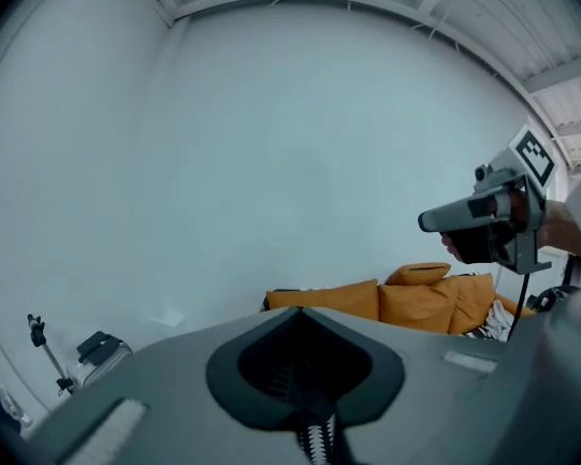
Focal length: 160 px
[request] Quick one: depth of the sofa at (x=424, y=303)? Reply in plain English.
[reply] Around 65.2 centimetres.
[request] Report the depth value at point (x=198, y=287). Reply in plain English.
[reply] Roughly 95.3 centimetres.
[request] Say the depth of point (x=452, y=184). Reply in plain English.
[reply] Somewhere near 76.6 centimetres.
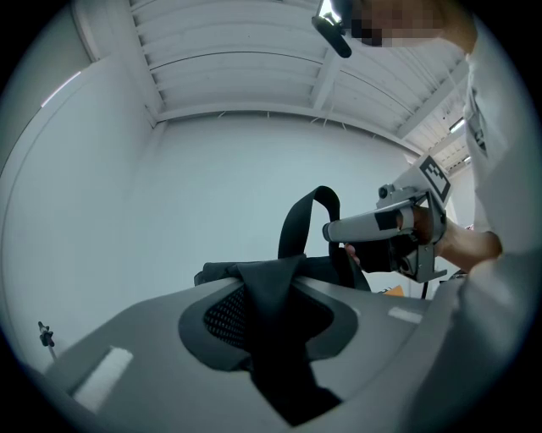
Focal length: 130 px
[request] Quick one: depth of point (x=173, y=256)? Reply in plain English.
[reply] Around 83.2 centimetres.
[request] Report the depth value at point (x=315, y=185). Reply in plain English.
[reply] Roughly 118.3 centimetres.
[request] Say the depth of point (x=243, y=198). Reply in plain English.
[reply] Somewhere near 105.0 centimetres.
